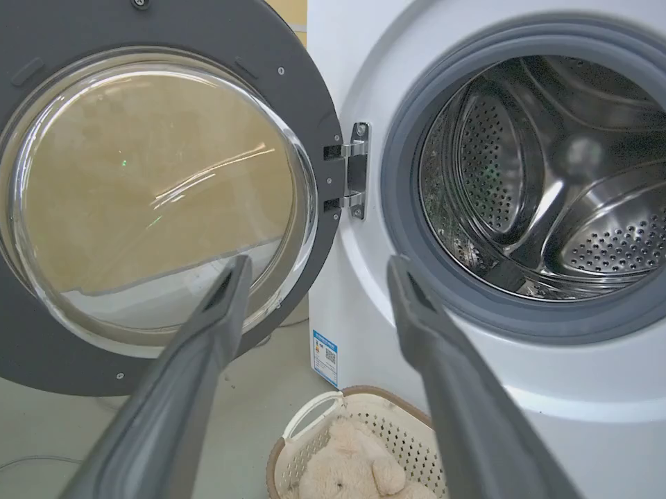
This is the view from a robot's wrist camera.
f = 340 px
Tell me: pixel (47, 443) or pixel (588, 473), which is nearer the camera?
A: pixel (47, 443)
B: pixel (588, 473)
B: pixel (588, 473)

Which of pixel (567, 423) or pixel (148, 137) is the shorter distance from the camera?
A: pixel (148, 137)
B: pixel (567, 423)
A: pixel (148, 137)

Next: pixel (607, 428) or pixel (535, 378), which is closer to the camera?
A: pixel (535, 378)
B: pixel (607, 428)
B: pixel (607, 428)

